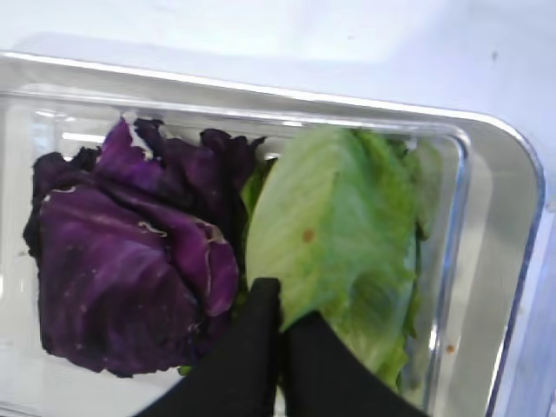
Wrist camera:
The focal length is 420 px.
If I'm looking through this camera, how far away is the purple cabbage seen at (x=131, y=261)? 162 mm
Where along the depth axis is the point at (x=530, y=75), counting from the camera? 170 mm
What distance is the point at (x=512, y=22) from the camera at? 169 mm
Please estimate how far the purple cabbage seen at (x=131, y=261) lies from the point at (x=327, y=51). 118 mm
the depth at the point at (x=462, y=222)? 182 mm
